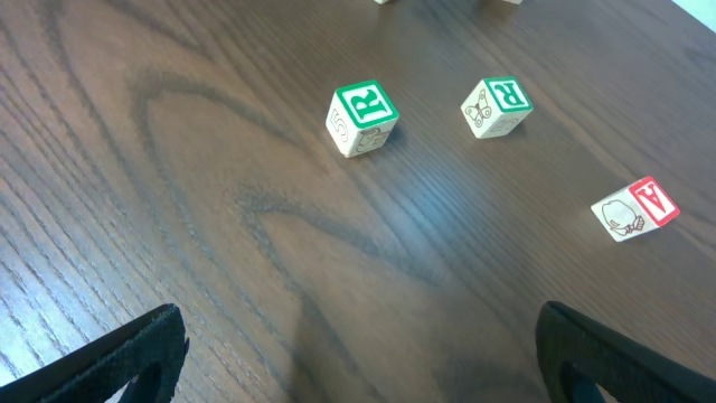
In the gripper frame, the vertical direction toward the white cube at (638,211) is down.
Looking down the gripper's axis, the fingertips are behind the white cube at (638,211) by 0.136m.
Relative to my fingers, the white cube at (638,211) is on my right.
